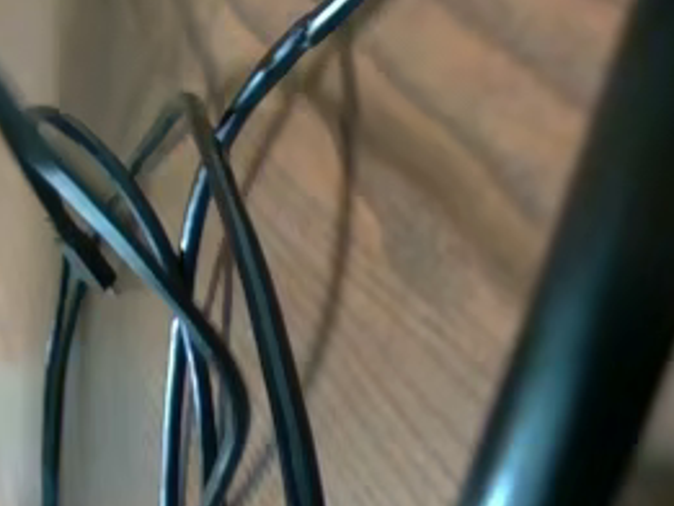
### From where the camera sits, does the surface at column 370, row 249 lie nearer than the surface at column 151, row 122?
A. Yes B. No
A.

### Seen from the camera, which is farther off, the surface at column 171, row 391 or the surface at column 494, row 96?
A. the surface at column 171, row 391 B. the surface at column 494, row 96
A.

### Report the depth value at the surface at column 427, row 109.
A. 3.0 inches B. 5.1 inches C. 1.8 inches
B.

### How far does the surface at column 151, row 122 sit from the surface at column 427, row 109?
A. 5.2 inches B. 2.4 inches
A.

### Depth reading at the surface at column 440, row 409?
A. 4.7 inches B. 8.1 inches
A.

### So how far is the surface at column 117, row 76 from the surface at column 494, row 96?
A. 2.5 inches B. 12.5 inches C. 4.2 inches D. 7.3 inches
D.

